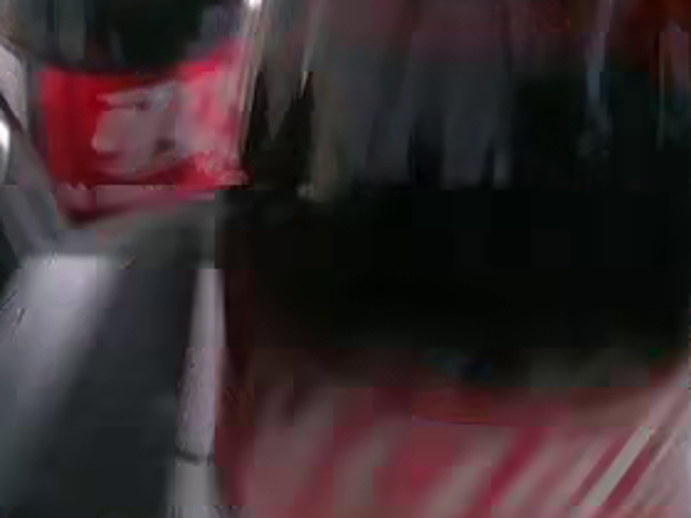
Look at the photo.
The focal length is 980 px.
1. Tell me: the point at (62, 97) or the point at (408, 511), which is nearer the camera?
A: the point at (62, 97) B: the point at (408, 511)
B: the point at (408, 511)
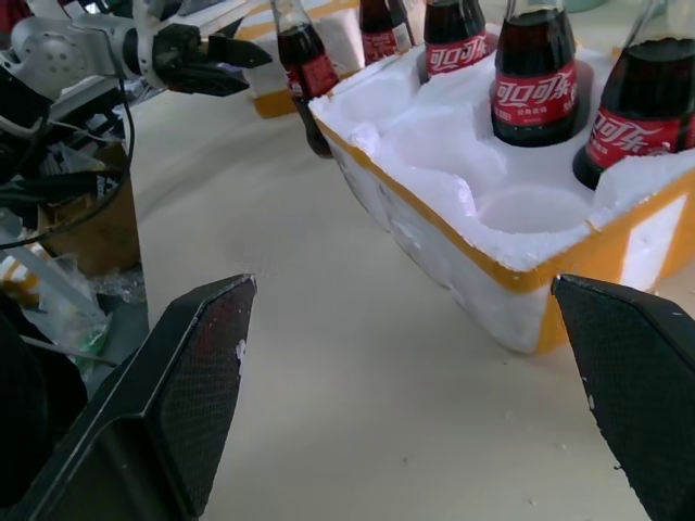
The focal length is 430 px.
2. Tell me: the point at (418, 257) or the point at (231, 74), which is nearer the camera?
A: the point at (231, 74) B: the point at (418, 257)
B: the point at (418, 257)
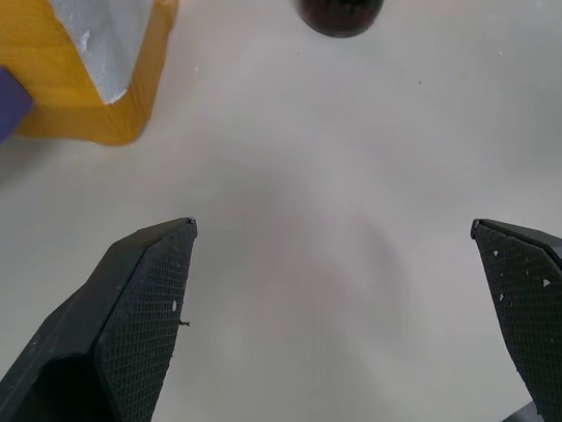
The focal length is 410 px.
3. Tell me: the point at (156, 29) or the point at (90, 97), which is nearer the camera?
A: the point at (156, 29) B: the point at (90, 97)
B: the point at (90, 97)
